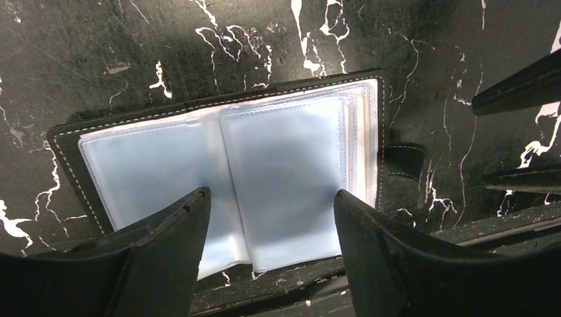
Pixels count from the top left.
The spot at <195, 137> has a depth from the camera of 133 millimeters.
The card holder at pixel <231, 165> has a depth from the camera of 138 millimeters.
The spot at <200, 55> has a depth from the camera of 125 millimeters.
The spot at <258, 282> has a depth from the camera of 192 millimeters.
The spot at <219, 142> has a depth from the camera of 135 millimeters.
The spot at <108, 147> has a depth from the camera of 130 millimeters.
